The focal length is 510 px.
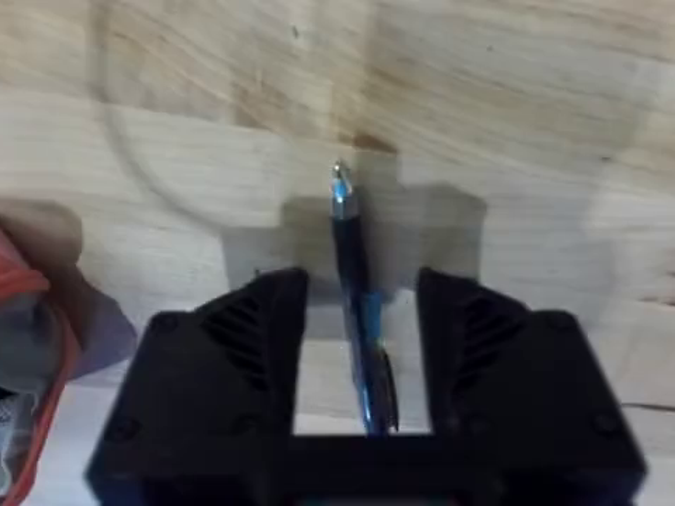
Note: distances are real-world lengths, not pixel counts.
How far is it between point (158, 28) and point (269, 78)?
0.036 metres

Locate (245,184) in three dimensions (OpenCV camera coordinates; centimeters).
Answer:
(-3.3, -2.5, 18.7)

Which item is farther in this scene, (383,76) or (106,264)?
(106,264)

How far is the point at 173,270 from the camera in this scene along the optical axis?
0.681ft

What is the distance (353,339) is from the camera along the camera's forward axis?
8.56 inches

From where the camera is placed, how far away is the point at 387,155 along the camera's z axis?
7.03 inches

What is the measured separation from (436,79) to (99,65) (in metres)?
0.108

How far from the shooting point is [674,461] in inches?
10.28

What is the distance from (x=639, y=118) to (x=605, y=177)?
0.022 meters

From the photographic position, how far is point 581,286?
205 mm

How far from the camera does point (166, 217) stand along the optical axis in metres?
0.195

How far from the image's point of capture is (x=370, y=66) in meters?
0.163

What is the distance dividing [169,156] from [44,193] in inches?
1.97

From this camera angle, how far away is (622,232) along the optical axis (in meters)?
0.191

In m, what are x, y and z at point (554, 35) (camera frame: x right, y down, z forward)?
(0.067, -0.067, 0.156)

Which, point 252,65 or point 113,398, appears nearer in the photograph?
point 252,65

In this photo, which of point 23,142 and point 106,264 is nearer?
point 23,142

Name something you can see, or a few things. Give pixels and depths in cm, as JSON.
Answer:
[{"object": "black pen", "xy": [359, 302], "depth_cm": 20.3}]
